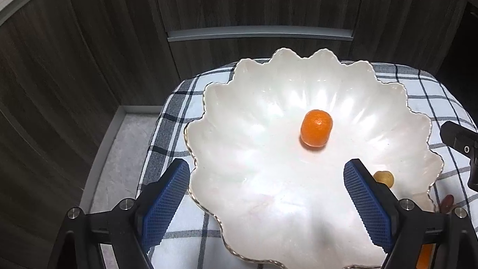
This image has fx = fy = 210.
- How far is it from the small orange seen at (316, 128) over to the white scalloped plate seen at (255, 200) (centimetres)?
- 10.4 cm
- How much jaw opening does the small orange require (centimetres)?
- 3.6 cm
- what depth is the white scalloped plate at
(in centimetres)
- 20.9 cm
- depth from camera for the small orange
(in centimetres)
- 23.5 cm
